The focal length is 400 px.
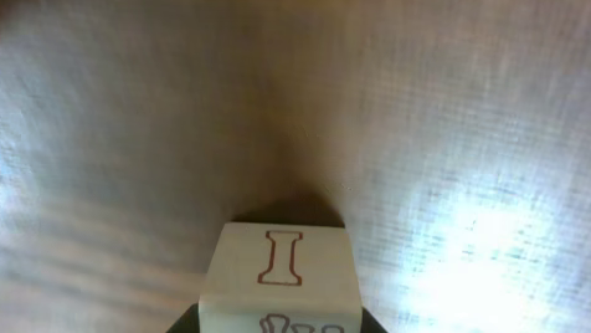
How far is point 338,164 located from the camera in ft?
0.31

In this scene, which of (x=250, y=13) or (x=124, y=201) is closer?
(x=250, y=13)

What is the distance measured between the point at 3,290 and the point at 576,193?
159 mm

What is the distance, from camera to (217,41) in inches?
3.26

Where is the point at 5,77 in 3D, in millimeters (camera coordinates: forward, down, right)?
(88, -20, -66)

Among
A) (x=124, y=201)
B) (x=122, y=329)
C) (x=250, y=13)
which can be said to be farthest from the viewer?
(x=122, y=329)

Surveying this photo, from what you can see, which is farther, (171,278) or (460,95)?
(171,278)

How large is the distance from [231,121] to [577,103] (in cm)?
7.3

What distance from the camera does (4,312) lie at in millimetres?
122

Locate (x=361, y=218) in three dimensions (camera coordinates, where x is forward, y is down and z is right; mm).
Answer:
(100, 13, 16)

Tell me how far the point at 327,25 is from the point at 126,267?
0.08 m

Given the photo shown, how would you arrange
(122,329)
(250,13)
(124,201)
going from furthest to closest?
(122,329) → (124,201) → (250,13)

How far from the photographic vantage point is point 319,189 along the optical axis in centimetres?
9.7

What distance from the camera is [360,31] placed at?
8.1 centimetres

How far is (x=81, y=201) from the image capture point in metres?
0.10

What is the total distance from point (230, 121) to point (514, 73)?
0.06 m

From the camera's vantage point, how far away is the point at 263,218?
0.10 metres

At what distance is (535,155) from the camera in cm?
9.1

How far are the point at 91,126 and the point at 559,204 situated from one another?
0.11 m

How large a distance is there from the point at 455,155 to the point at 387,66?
0.03m

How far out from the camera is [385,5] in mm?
79

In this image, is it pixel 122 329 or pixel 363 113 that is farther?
pixel 122 329

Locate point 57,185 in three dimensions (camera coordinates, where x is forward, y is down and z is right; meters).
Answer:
(0.100, 0.005, -0.061)
